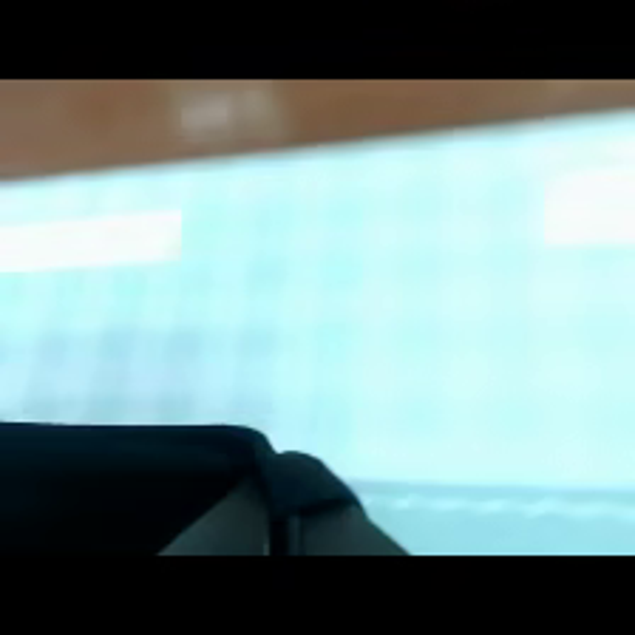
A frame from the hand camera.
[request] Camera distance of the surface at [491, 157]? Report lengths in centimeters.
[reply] 63.3
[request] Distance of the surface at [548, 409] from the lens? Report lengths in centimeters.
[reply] 52.7
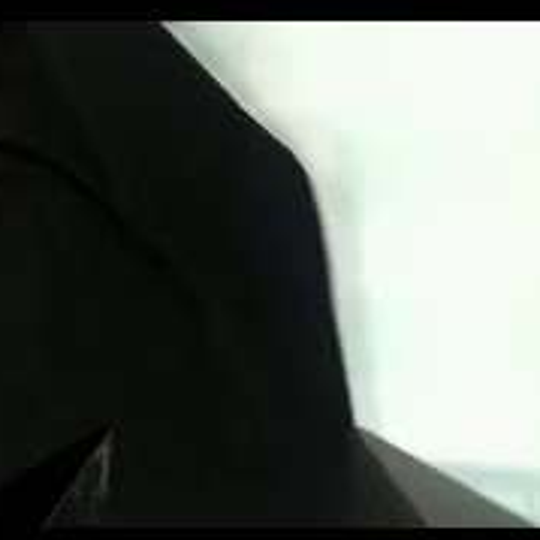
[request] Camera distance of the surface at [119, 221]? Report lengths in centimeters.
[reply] 31.3
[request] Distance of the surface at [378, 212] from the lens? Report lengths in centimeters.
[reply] 31.5
